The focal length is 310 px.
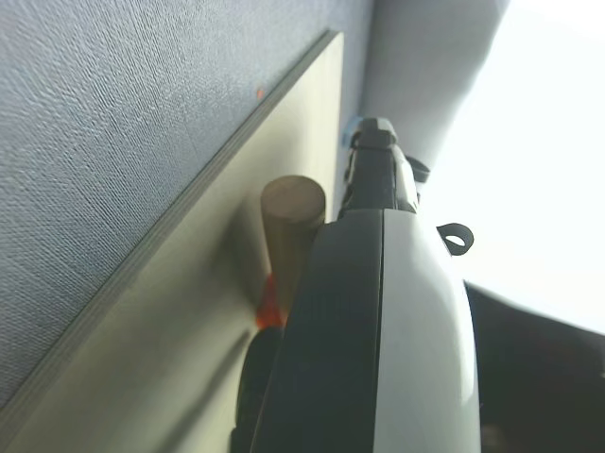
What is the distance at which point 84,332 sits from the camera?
7.3cm

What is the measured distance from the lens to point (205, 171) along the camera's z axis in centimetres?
10.2

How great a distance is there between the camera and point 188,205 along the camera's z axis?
9.5cm

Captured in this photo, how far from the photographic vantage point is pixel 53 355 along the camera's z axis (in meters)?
0.069

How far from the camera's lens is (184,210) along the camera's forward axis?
3.70 inches

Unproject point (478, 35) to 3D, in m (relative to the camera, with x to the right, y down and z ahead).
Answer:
(0.114, -0.152, 0.227)

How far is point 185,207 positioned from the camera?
95 mm

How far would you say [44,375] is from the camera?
6.7cm

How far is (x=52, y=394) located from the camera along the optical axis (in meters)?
0.068

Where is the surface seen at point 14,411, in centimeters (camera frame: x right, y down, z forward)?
(-6.5, 3.6, 6.3)

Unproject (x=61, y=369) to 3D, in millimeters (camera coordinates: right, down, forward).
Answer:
(-59, 29, 69)

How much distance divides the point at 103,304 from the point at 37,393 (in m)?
0.022

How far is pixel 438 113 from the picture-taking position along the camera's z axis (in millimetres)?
278
